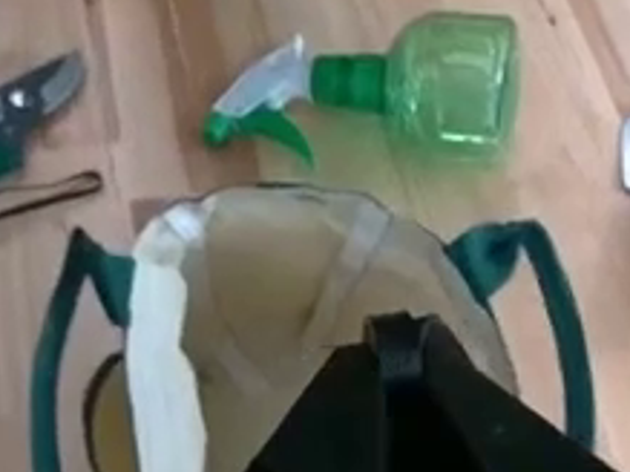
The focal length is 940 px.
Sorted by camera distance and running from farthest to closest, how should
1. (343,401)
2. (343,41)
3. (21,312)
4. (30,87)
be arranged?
(343,41) > (30,87) > (21,312) > (343,401)

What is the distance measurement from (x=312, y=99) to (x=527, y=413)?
482 millimetres

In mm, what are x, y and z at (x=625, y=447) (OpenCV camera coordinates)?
(163, 111, 485)

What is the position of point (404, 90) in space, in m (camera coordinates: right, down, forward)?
(0.049, -0.080, 0.510)

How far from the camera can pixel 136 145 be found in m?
0.536

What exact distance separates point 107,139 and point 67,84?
4.2 centimetres

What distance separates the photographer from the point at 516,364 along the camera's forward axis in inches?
19.66

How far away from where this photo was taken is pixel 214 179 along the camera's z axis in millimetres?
533

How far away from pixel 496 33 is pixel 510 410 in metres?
0.433

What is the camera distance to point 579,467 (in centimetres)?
7.3

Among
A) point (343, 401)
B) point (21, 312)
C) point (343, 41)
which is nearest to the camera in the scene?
point (343, 401)

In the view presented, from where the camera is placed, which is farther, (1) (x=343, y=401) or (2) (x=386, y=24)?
(2) (x=386, y=24)

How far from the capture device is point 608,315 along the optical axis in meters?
0.524

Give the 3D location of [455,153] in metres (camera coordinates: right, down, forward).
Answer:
(0.081, -0.047, 0.532)

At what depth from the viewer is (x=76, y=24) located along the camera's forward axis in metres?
0.573

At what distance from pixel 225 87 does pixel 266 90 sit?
0.104ft

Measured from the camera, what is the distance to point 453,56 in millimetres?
492

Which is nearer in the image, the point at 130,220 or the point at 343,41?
the point at 130,220

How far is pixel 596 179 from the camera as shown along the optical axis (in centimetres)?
57.0

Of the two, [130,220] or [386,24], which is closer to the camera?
[130,220]

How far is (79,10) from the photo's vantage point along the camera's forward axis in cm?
57.8

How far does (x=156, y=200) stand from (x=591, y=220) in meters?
0.256

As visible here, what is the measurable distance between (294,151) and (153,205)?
0.291 ft
